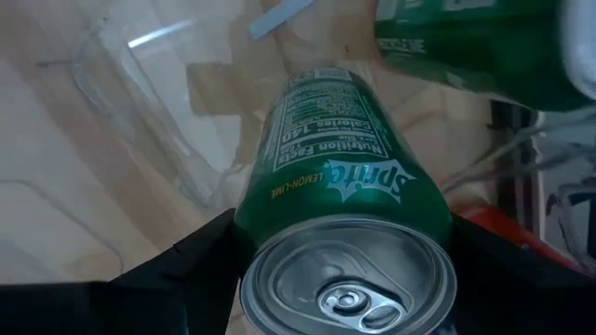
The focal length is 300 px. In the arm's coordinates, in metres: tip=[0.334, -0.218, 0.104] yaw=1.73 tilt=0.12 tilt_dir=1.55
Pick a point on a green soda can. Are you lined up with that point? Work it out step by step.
Green soda can: at (345, 186)
Going straight down, the gripper lands at: (330, 220)
Offset right in the picture: about -0.005 m (as if seen from straight overhead; perspective puts the point's pixel right of the landing spot)
Offset up in the picture: about 0.028 m
Picture right, in the arm's axes = (cos(yaw), sin(yaw)) = (cos(1.73), sin(1.73)) = (-0.159, 0.987)
Picture up, in the arm's axes = (-sin(yaw), cos(yaw)) = (-0.987, -0.159)
Move = offset right * picture right + offset up * picture up = -0.005 * (-0.159, 0.987) + 0.028 * (-0.987, -0.159) = (-0.027, -0.009) m
Target = tip + move = (0.334, -0.218) + (-0.027, -0.009) = (0.307, -0.227) m
Length of the move = sqrt((-0.027)^2 + (-0.009)^2) = 0.028 m
Lined up (within 0.02 m)? 0.028 >= 0.02, so no
